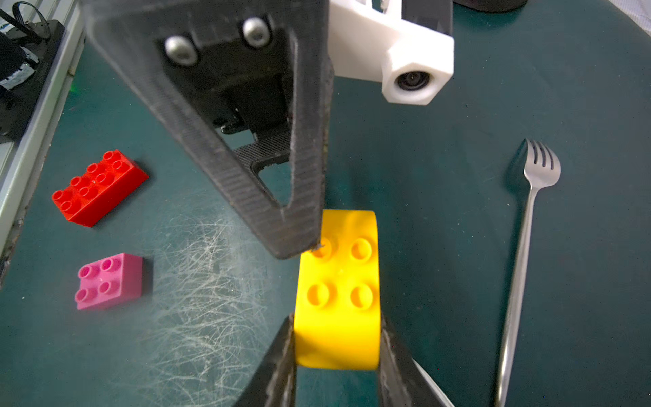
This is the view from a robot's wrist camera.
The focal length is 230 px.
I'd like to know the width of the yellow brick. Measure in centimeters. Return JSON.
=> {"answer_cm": 3.1}
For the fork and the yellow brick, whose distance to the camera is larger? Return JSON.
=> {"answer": "fork"}
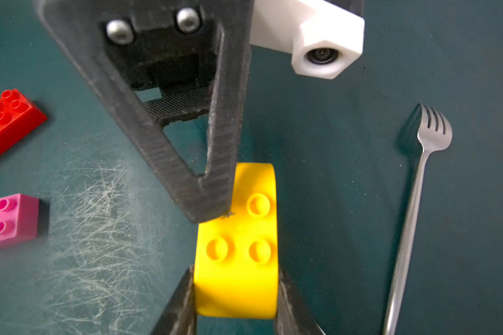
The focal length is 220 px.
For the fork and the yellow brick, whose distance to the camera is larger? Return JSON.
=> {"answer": "fork"}
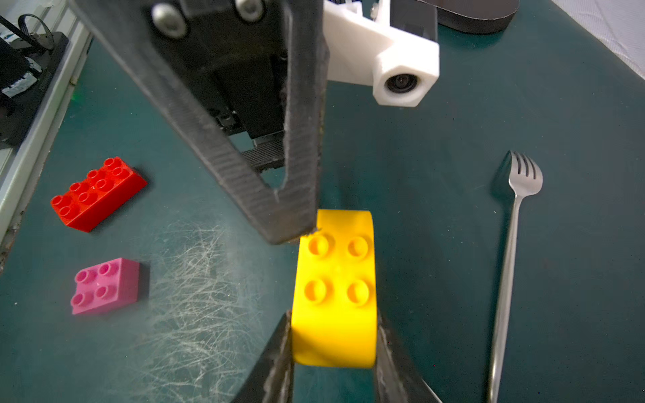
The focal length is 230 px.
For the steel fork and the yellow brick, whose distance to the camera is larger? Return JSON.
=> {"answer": "steel fork"}
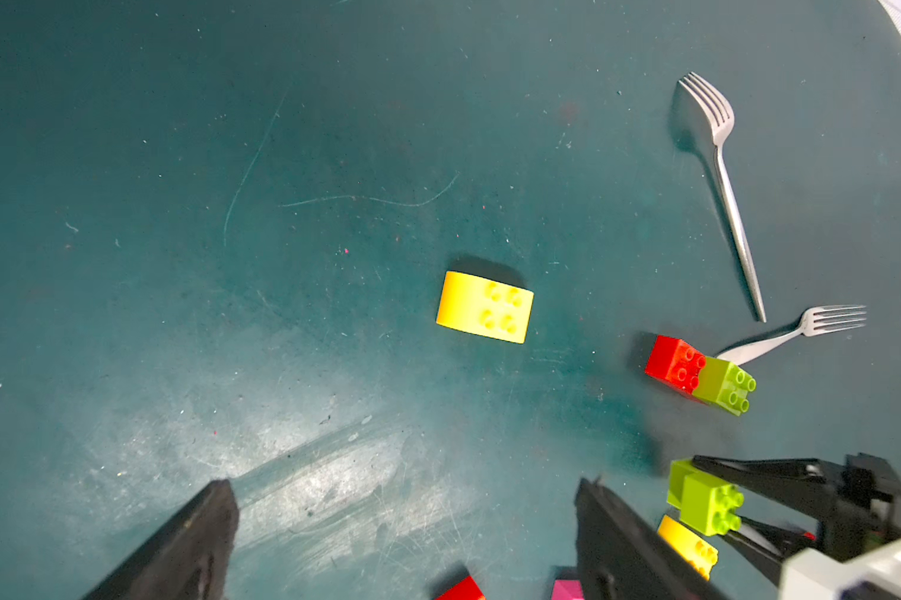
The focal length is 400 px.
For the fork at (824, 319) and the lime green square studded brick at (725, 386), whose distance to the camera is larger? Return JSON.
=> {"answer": "fork"}
